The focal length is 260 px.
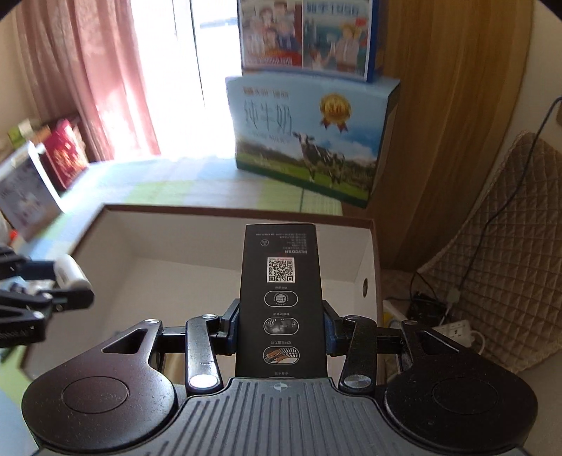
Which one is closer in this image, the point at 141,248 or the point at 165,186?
the point at 141,248

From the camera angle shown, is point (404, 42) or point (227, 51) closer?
point (404, 42)

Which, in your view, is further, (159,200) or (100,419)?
(159,200)

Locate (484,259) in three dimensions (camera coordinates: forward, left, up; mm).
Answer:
(487, -491, -37)

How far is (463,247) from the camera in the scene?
0.574 metres

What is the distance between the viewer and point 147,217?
0.294 metres

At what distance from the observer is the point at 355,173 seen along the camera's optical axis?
383 millimetres

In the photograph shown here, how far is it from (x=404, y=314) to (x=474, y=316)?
0.624 feet

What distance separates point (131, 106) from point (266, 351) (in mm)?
1590

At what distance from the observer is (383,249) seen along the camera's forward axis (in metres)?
0.799

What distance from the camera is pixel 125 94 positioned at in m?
1.130

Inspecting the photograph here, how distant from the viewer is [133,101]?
3.766 feet

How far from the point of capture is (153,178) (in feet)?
1.703

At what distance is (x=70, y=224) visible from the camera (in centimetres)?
44.3

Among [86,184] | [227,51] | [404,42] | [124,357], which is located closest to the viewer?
[124,357]

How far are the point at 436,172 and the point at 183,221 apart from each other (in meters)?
0.597

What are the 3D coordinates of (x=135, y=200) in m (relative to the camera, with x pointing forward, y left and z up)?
(0.475, 0.292, 0.089)

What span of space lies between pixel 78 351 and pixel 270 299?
1.008 ft

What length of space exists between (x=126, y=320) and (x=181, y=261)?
4.64 inches

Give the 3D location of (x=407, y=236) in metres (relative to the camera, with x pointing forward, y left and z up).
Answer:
(0.739, -0.394, 0.020)

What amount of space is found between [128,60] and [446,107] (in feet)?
4.715

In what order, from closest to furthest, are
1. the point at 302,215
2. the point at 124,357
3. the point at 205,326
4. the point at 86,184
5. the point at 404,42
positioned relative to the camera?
the point at 124,357 → the point at 205,326 → the point at 302,215 → the point at 404,42 → the point at 86,184

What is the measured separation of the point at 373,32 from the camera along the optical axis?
0.245 meters
